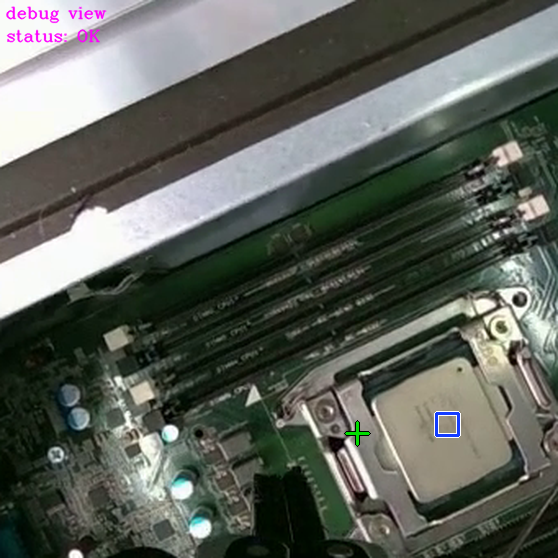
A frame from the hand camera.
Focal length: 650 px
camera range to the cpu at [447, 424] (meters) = 0.226
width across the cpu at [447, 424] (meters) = 0.037
